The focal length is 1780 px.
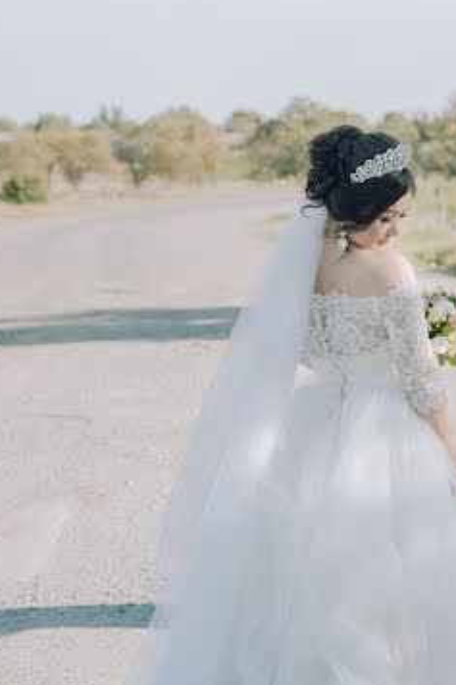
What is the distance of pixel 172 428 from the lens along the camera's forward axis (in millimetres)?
12572

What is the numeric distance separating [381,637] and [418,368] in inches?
31.0

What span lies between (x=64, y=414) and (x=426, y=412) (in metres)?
8.28

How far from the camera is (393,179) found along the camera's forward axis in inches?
201

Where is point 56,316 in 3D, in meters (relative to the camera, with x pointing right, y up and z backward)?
(-2.00, 0.30, -20.89)

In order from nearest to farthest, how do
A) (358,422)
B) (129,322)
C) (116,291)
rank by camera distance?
(358,422), (129,322), (116,291)

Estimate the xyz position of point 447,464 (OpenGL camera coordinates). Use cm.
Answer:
(65, -36, -525)

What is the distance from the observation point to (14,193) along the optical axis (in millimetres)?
63712

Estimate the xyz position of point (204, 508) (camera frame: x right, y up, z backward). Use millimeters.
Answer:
(-68, -492, -5273)

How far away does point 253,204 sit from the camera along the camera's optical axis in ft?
183

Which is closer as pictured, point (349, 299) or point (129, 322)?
point (349, 299)

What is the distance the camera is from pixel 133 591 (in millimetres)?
7980

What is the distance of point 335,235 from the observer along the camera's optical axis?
5.24m

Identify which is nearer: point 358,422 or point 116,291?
point 358,422

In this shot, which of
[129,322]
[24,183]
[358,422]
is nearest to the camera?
[358,422]

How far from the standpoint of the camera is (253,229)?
39.4 metres

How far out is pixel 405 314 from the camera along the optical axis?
515cm

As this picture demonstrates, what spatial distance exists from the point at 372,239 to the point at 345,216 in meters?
0.12

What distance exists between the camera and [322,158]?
520 cm

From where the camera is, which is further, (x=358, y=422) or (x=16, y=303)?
(x=16, y=303)

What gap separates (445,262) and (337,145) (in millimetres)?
22970

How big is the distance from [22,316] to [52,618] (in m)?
13.6

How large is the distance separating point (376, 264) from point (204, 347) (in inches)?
481
